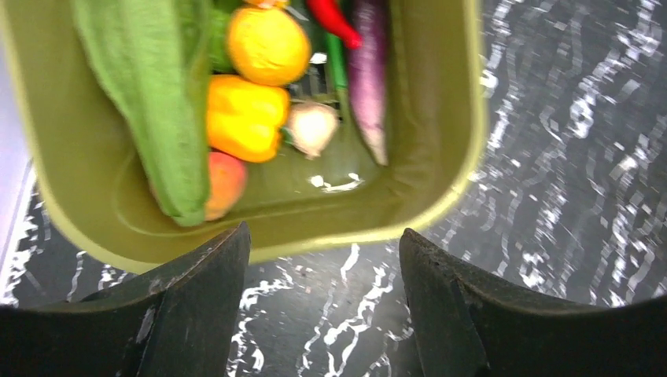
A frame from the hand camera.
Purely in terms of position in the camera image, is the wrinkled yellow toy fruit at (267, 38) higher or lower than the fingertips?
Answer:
Higher.
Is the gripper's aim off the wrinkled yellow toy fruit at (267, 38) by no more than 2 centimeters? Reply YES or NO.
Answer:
NO.
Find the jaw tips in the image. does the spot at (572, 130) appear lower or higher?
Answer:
Higher.
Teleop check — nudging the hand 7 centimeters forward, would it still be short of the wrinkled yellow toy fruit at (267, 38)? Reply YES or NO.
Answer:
YES.
